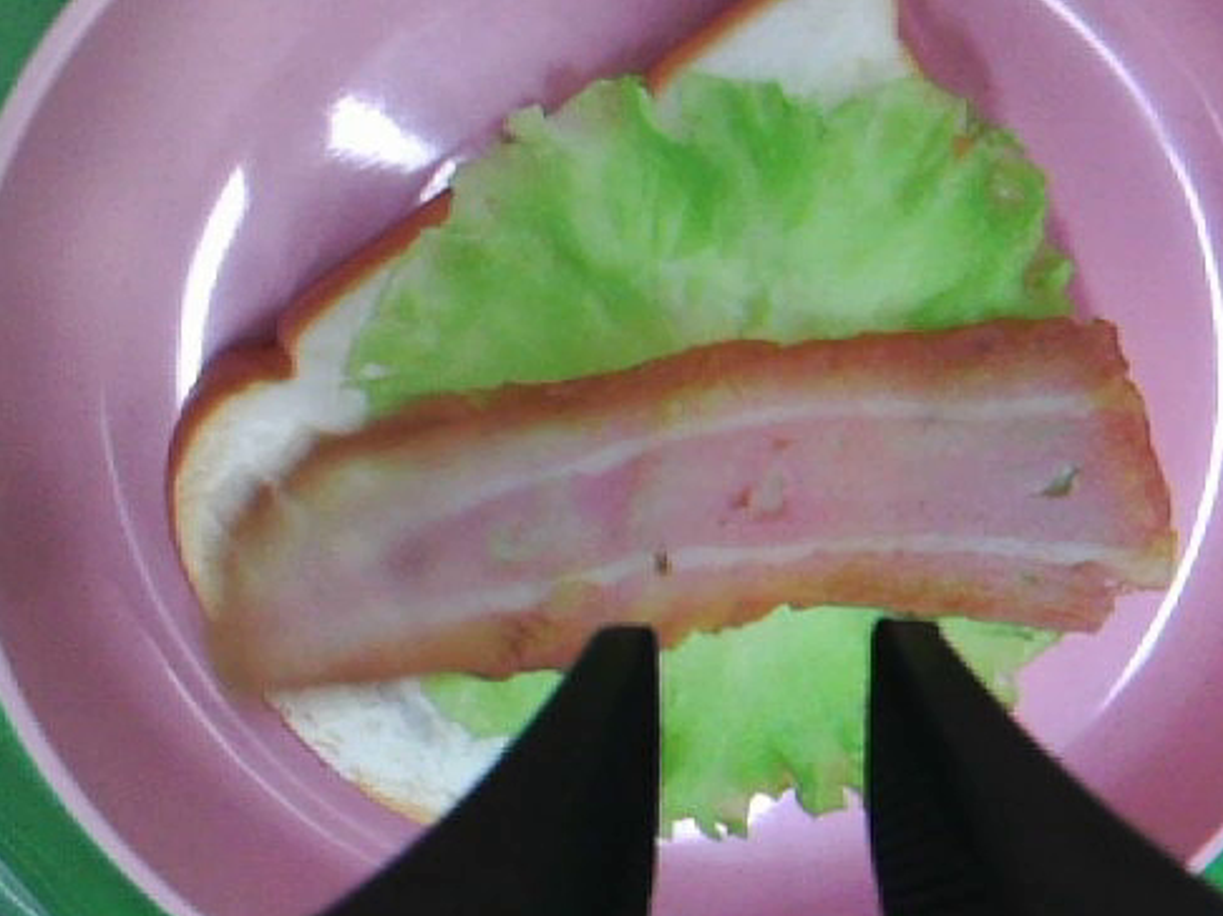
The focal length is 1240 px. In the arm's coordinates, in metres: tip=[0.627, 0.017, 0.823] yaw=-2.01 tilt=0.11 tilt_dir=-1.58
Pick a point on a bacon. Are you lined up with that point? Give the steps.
Bacon: at (715, 502)
Where the gripper would land: (708, 483)
Error right in the picture ≈ 0.001 m
Error up in the picture ≈ -0.003 m
Picture right, in the arm's axes = (cos(yaw), sin(yaw)) = (cos(-2.01), sin(-2.01)) = (-0.425, -0.905)
Picture up, in the arm's axes = (-sin(yaw), cos(yaw)) = (0.905, -0.425)
Move = error right × picture right + error up × picture up = 0.001 × (-0.425, -0.905) + (-0.003) × (0.905, -0.425) = (-0.003, 0.000) m
Goal = tip + move = (0.627, 0.017) + (-0.003, 0.000) = (0.624, 0.017) m
Distance to move = √((-0.003)² + 0.000²) = 0.003 m
Lined up (within 0.02 m)? 0.003 < 0.02, so yes
